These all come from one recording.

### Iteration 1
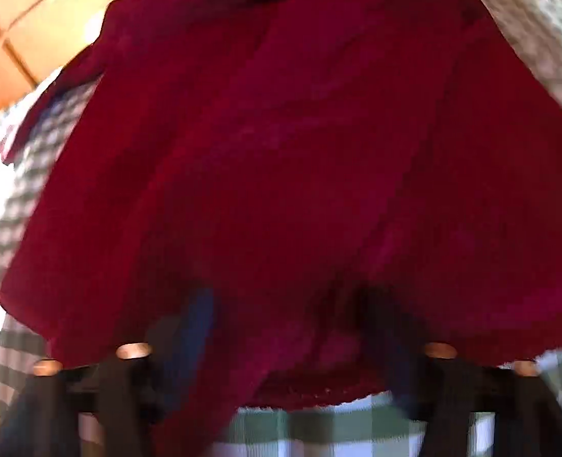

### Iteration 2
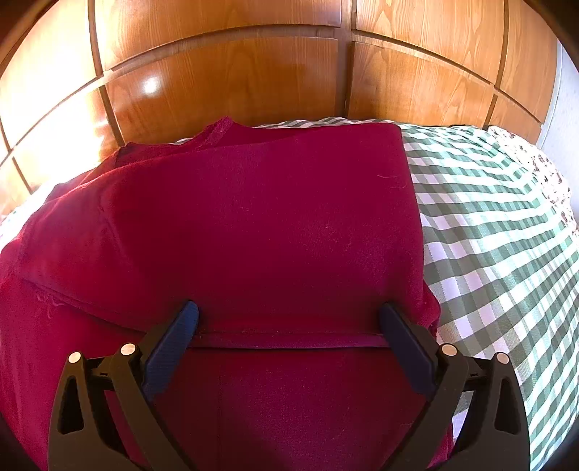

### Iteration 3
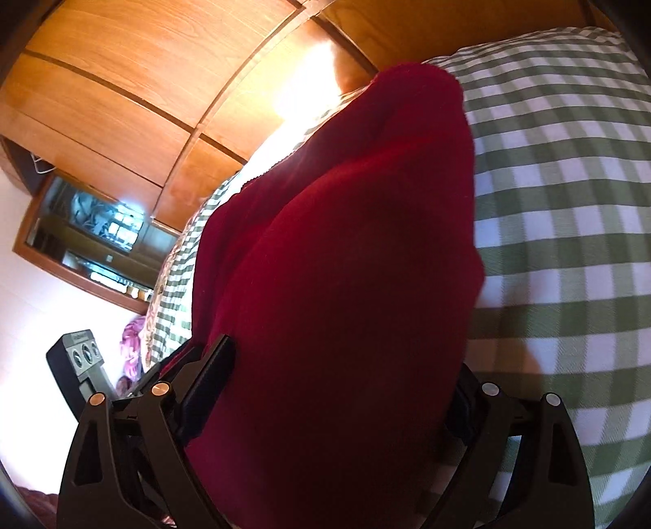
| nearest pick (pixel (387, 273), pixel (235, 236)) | pixel (387, 273) |
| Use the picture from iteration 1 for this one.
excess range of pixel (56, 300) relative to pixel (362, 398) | 0.04 m |
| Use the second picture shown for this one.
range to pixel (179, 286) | 0.11 m |
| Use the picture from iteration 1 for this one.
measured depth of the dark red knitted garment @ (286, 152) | 0.15 m |
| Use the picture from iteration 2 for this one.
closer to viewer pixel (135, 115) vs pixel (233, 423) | pixel (233, 423) |
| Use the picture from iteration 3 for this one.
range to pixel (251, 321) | 0.10 m |
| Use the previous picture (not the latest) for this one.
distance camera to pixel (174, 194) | 0.13 m |
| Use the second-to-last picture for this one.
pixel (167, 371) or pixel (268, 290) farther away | pixel (268, 290) |
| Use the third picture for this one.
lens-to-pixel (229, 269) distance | 0.16 m |
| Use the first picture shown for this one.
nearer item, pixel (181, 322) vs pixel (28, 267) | pixel (181, 322) |
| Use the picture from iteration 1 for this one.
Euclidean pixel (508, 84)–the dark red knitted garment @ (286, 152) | 0.16 m |
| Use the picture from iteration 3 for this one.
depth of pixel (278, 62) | 0.31 m |
